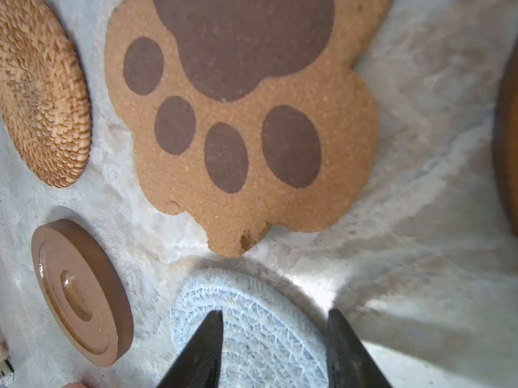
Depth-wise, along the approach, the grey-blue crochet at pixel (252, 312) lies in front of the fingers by 0.4 inches.
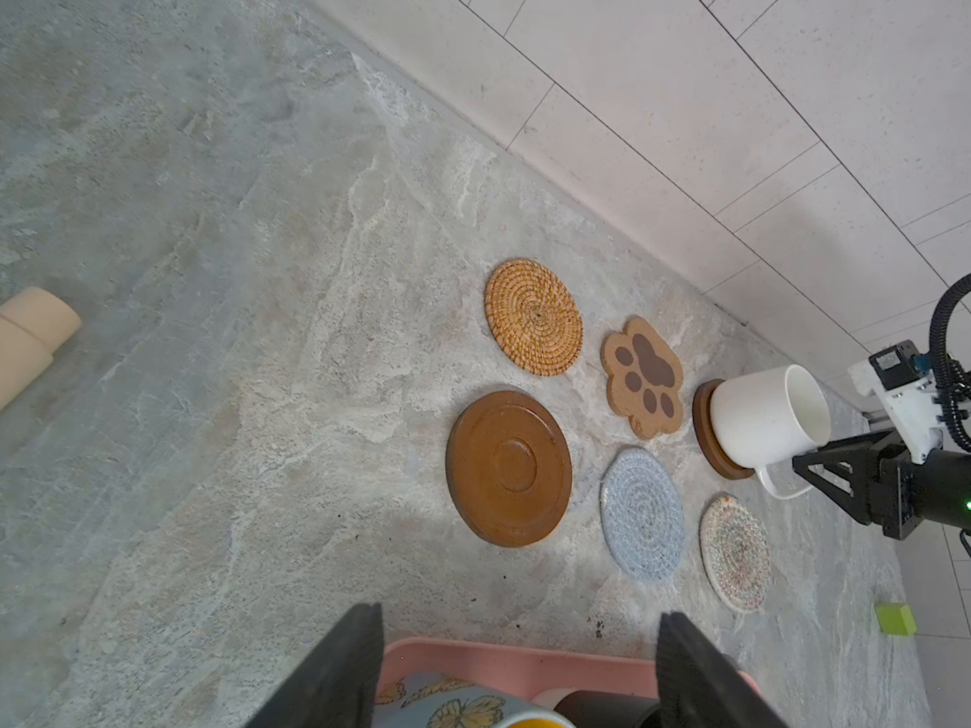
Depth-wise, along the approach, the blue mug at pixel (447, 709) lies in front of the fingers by 2.3 inches.
